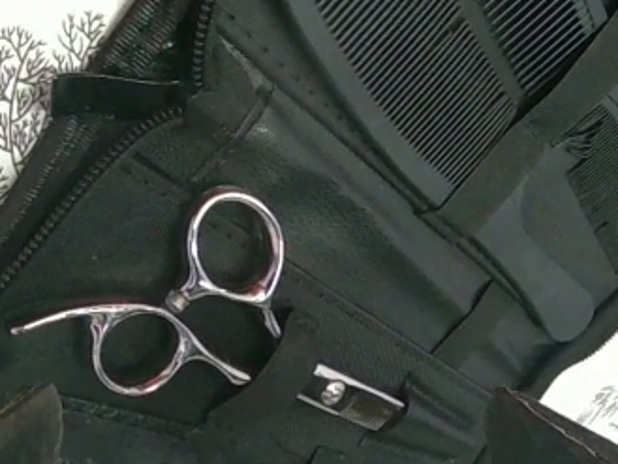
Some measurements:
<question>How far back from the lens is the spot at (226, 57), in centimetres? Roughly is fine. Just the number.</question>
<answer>16</answer>
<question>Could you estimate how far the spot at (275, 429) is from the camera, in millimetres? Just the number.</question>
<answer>211</answer>
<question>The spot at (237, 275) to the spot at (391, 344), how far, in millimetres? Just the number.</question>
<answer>69</answer>
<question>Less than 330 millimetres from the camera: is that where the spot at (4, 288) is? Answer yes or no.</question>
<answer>Yes.</answer>
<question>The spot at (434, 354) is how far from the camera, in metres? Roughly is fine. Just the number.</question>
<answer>0.25</answer>
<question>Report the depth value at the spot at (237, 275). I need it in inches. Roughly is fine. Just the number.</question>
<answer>7</answer>
